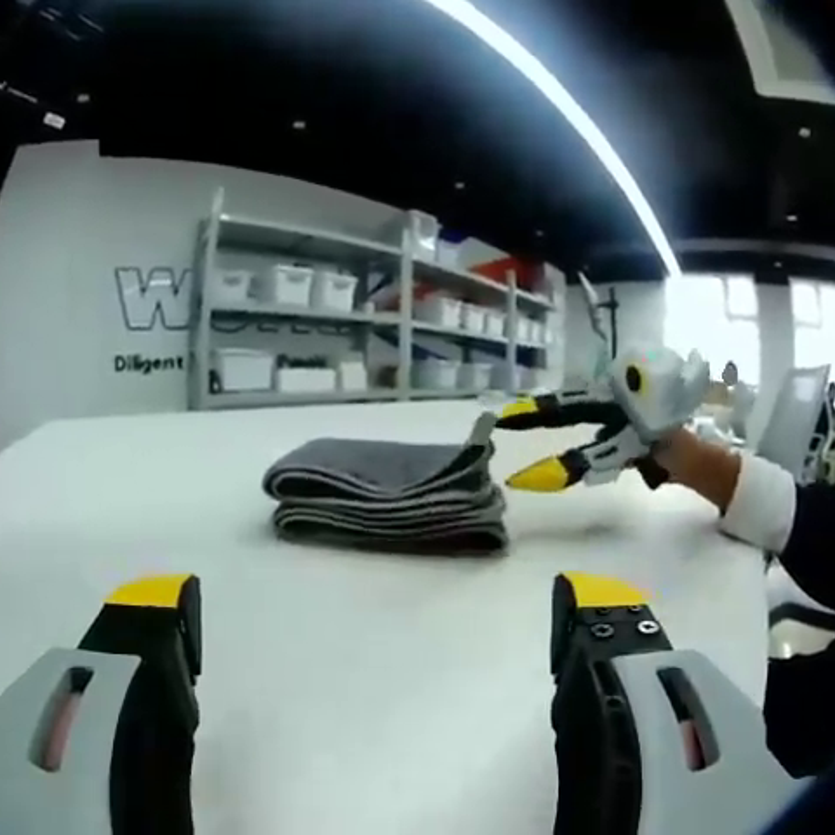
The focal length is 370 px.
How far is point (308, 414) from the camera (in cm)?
102.8
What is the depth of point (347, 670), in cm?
13.9
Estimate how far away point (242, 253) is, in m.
2.561
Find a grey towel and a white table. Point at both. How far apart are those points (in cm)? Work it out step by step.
Grey towel: at (390, 493), depth ≈ 26.1 cm
White table: at (329, 679), depth ≈ 13.3 cm
Difference in the image plane ≈ 7.0 cm
Depth difference = 26.1 − 13.3 = 12.8 cm
Distance = √(difference in the image plane² + depth difference²) = √(7.0² + 12.8²) = 14.6 cm
